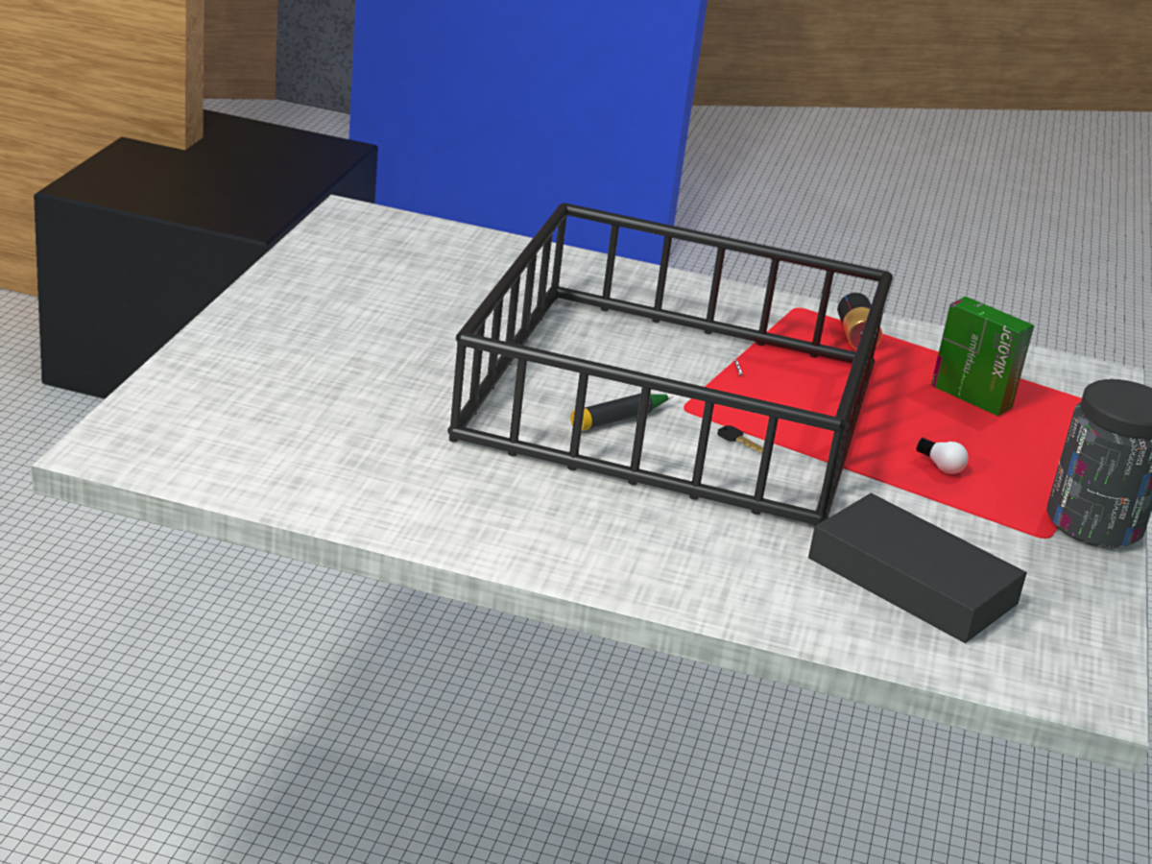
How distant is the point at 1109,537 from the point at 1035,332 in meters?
1.977

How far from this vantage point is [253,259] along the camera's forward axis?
257.5 centimetres

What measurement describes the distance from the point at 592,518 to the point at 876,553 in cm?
22.1

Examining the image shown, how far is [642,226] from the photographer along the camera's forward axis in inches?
65.86

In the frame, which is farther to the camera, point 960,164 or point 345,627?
point 960,164

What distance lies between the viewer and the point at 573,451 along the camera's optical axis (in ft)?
4.773

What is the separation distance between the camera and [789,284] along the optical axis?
11.206 feet

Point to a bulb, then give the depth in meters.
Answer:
(945, 454), 1.513 meters

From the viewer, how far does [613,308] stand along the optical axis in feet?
5.644

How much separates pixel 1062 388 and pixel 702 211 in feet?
6.679

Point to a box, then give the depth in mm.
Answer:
(917, 566), 1342 mm

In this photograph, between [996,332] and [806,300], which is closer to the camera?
[996,332]

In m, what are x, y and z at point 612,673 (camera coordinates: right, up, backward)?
(0.047, -0.310, -2.311)

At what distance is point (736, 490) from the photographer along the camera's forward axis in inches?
57.85

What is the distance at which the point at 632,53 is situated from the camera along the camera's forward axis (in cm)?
320.3

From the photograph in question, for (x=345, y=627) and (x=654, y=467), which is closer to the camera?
(x=654, y=467)

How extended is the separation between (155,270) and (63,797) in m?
0.896

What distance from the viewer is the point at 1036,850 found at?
2.108 m

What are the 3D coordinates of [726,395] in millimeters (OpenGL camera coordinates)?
(116, 29, -1395)
